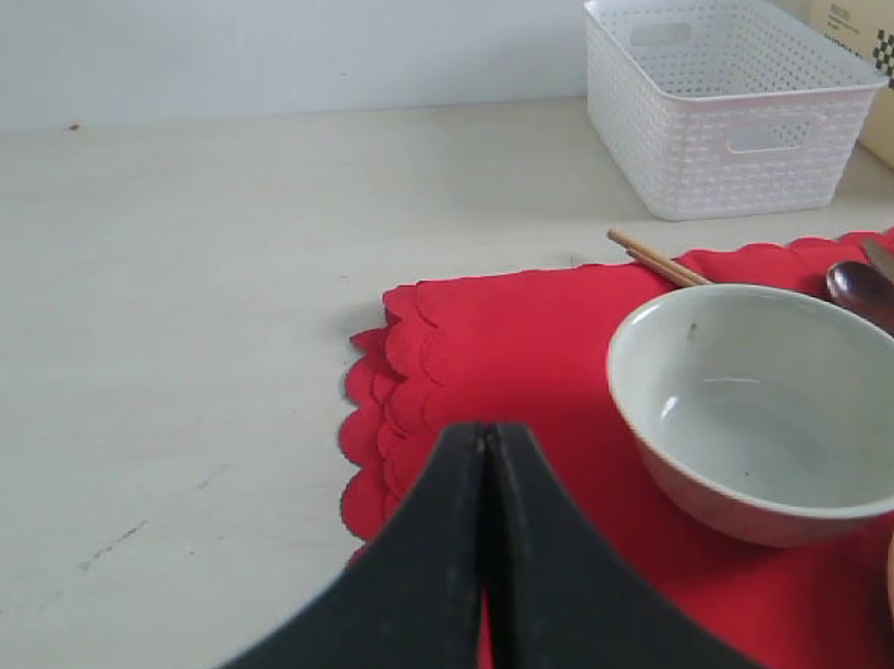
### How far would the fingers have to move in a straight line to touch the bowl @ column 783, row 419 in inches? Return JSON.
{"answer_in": 10.5}

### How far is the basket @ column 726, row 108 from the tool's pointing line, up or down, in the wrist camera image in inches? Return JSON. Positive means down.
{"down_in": -0.4}

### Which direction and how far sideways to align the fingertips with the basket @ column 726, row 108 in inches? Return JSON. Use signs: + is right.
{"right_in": 5.7}

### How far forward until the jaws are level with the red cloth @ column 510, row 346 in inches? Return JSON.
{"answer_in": 9.9}

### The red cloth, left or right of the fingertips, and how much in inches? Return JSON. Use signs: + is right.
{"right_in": 0.5}

